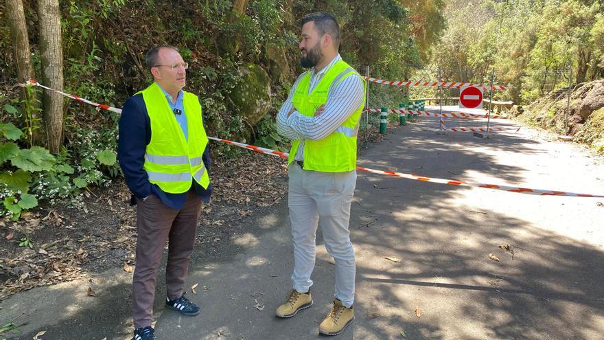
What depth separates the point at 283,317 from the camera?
343 centimetres

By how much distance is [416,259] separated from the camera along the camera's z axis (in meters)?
4.61

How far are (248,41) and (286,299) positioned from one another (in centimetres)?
712

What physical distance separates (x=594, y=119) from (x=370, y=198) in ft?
32.6

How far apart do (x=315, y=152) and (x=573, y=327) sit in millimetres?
2509

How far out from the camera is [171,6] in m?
8.32

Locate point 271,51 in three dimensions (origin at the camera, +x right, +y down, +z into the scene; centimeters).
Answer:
(-81, -314, 1105)

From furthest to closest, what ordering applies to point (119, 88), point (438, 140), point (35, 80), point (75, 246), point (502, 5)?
point (502, 5)
point (438, 140)
point (119, 88)
point (35, 80)
point (75, 246)

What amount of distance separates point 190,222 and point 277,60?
882cm

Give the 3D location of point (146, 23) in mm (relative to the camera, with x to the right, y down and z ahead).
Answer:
(-2886, -2726, 7703)

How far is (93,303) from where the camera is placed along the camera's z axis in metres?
3.56

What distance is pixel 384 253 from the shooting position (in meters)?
4.78

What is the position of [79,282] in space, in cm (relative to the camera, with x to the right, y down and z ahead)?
(-208, 105, 388)

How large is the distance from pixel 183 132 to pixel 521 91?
29999 millimetres

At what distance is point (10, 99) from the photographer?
5.27m

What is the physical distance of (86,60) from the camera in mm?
6387

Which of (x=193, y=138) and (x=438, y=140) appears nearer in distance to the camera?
(x=193, y=138)

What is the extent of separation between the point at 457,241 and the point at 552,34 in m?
22.4

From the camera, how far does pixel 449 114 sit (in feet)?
49.9

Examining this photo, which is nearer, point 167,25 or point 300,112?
point 300,112

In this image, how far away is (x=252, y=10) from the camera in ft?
33.8

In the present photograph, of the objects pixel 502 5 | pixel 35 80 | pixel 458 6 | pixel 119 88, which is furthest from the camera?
pixel 458 6

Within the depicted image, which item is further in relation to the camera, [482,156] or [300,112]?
[482,156]
